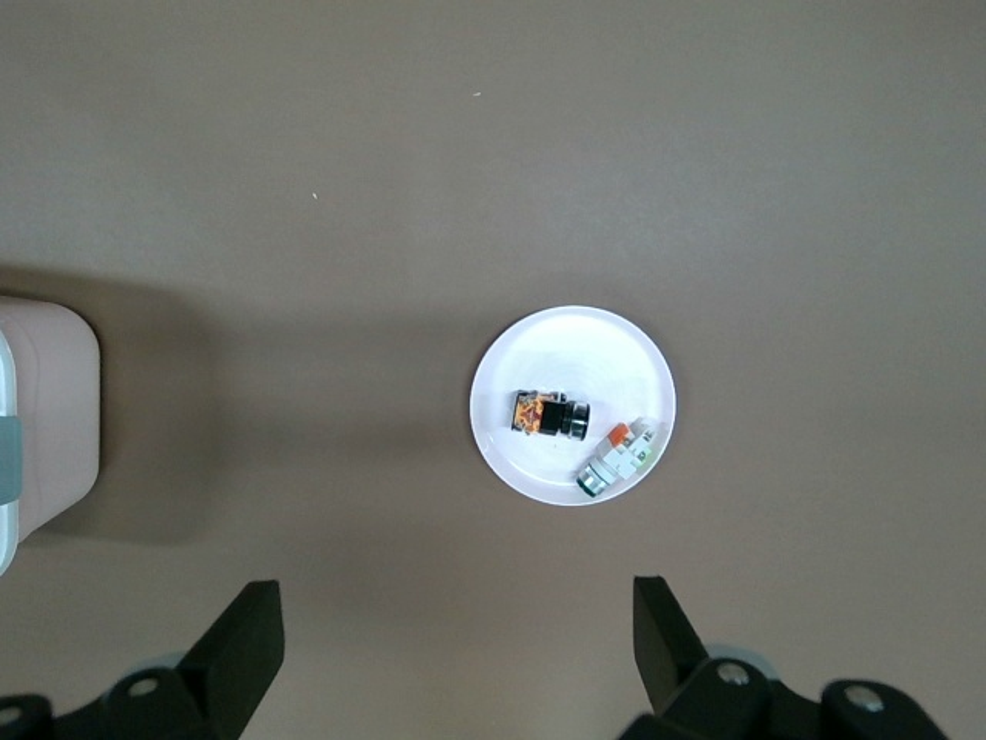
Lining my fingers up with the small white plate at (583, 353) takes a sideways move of 0.093 m to the right.
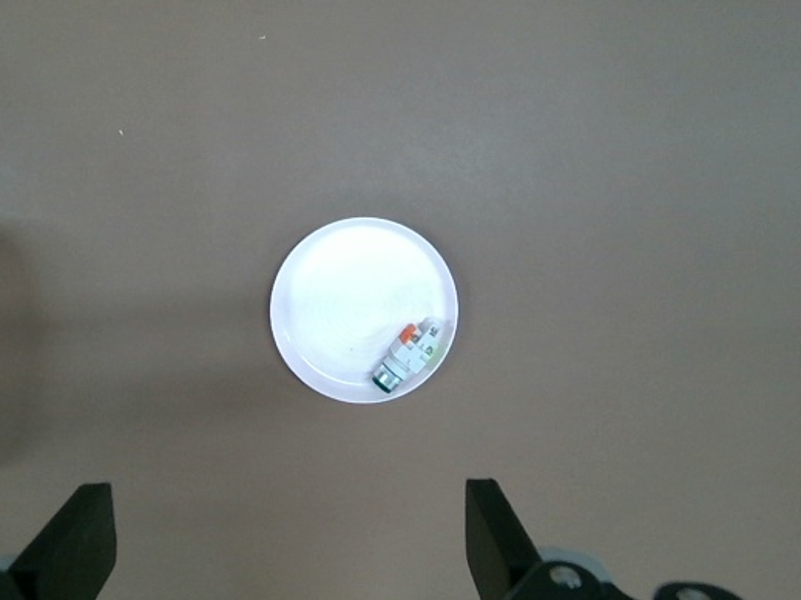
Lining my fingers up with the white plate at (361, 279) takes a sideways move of 0.048 m to the right.
